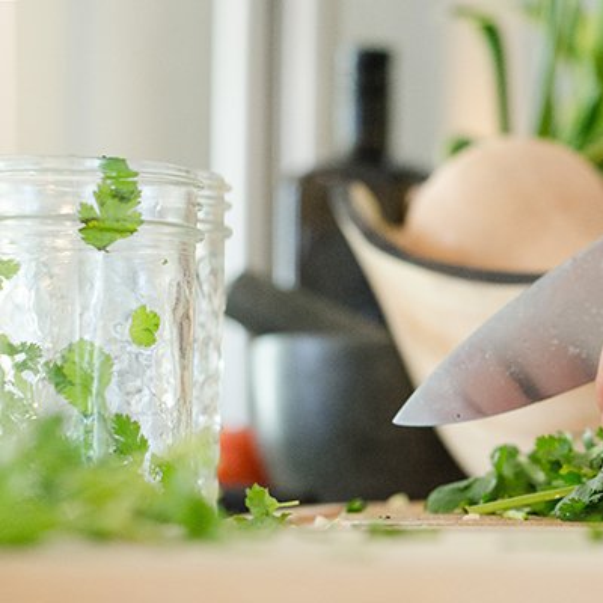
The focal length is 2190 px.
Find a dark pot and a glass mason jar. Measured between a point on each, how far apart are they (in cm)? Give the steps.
Dark pot: pixel (339, 419), depth ≈ 123.0 cm
Glass mason jar: pixel (210, 324), depth ≈ 86.0 cm
Gap across the image ≈ 6.0 cm
Depth gap = 123.0 - 86.0 = 37.0 cm
Total distance = √(gap across the image² + depth gap²) = √(6.0² + 37.0²) = 37.5 cm
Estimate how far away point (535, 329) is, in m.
0.921
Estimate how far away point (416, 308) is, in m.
1.135
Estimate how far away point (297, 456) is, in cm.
125.2
